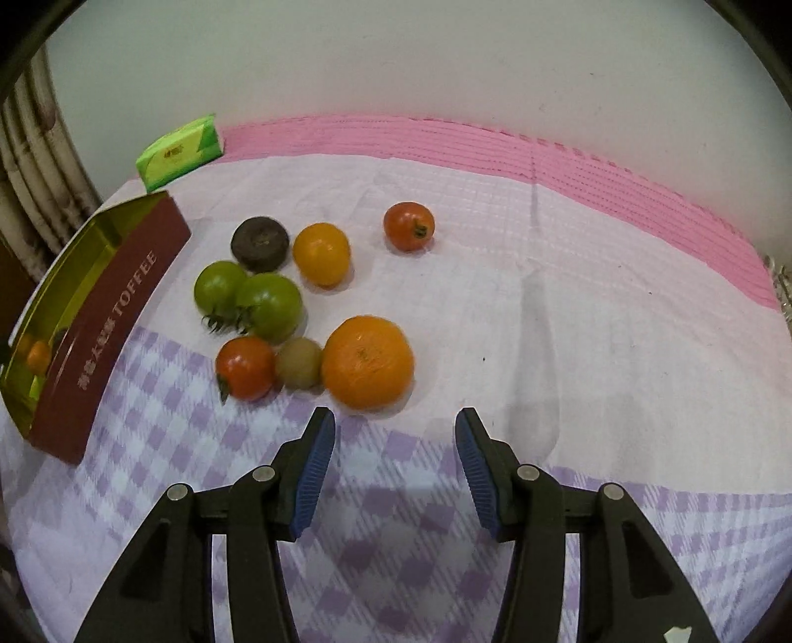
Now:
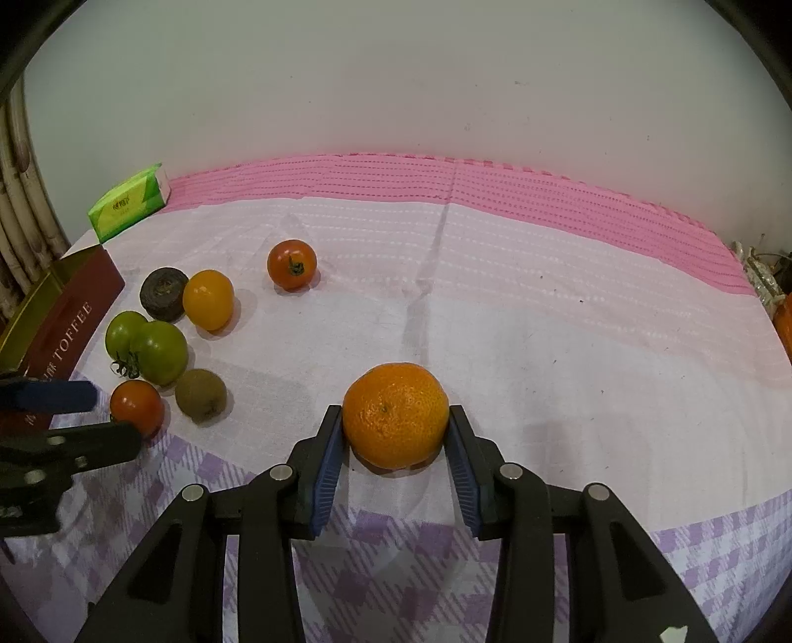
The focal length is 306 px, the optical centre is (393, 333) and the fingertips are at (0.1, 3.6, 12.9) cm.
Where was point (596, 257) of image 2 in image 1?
[659, 253]
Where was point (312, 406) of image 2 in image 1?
[449, 366]
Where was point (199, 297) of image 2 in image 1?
[318, 250]
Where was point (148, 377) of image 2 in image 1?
[263, 333]
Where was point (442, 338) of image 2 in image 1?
[556, 312]
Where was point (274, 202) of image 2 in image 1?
[358, 160]
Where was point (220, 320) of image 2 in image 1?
[338, 276]
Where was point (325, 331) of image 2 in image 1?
[450, 295]
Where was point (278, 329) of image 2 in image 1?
[401, 289]
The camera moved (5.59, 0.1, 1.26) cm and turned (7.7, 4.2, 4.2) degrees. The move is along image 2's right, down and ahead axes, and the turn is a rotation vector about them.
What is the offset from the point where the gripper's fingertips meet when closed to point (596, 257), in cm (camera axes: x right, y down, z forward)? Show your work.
Match in image 1: (659, 253)
Lens distortion: too large to triangulate
Estimated depth: about 20.6 cm
Right of the camera: about 16.7 cm
Down from the camera: about -6.2 cm
From the fingertips = (right, down, depth) - fingertips = (16.7, -6.2, 20.6) - (0.1, 3.6, 12.9) = (16.6, -9.8, 7.7) cm
Between the fingers? no
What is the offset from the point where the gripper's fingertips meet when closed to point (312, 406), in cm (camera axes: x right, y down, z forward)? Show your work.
Match in image 1: (449, 366)
Lens distortion: small
Without the rotation = (449, 366) rotated by (-7.7, -4.2, -4.2) degrees = (431, 404)
Disparity in x = 431 - 312 = 119 px
Pixels from centre = 431 - 393 = 38 px
Depth = (focal length * move right - pixels from centre * move ahead) / disparity = (306 * 5.59 - 38 * 1.26) / 119 = (1710.54 - 47.88) / 119 = 1662.66 / 119 = 14.0 cm
Right of the camera: about -3.9 cm
Down from the camera: about 3.5 cm
From the fingertips = (right, down, depth) - fingertips = (-3.9, 3.5, 14.0) - (0.1, 3.6, 12.9) = (-4.0, -0.1, 1.1) cm
Between the fingers? maybe
